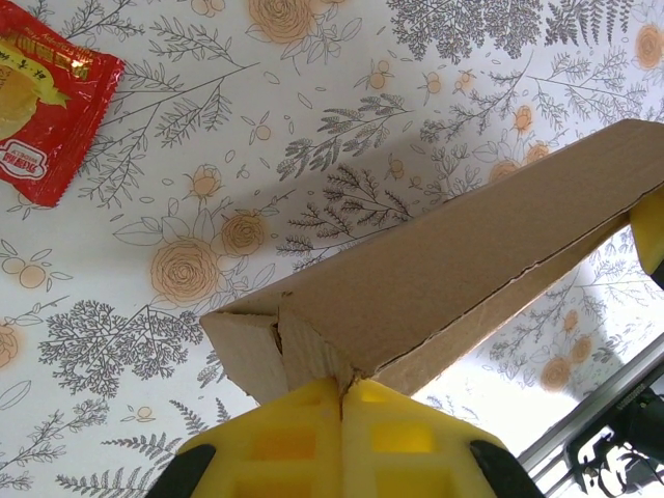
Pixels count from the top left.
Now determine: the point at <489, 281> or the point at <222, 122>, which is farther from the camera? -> The point at <222, 122>, it's more distant.
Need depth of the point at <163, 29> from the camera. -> 22.4 centimetres.
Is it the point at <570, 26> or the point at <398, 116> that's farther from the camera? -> The point at <570, 26>.
